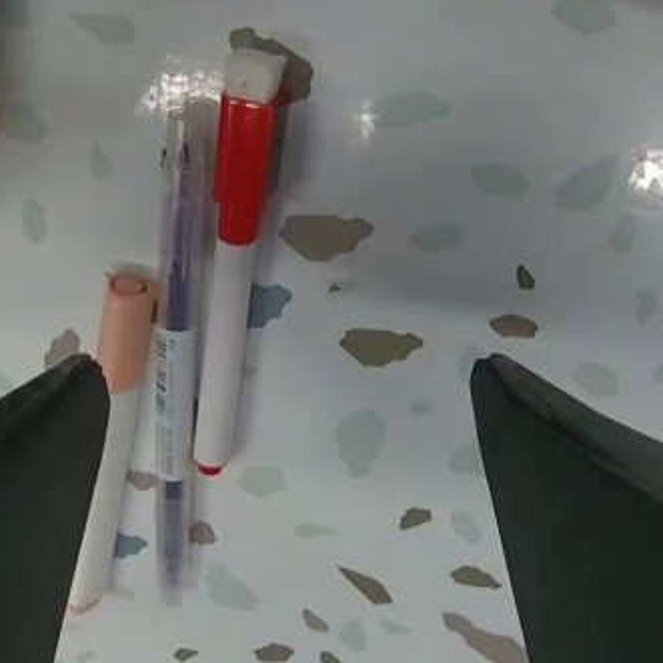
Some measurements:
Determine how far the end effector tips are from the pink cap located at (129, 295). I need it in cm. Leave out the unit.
6
